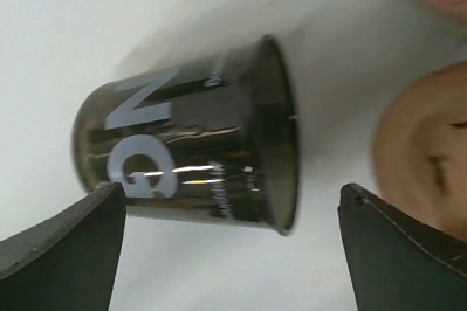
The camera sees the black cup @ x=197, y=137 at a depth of 171 millimeters.
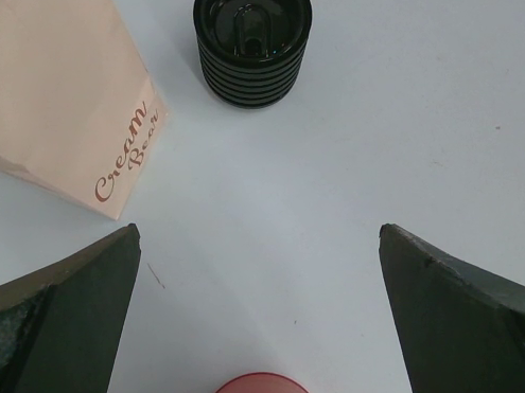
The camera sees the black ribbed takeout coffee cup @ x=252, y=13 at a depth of 330 millimeters.
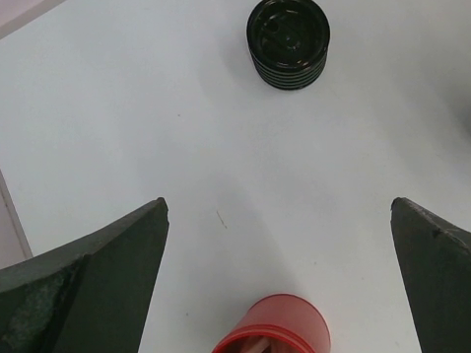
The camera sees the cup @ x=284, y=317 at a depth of 349 millimeters.
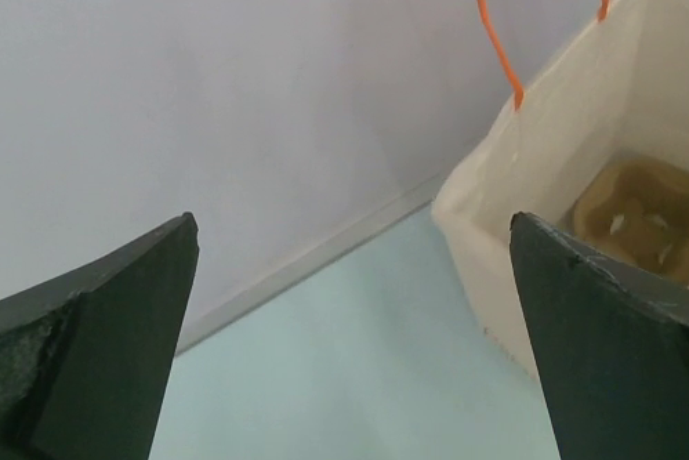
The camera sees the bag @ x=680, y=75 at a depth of 360 millimeters.
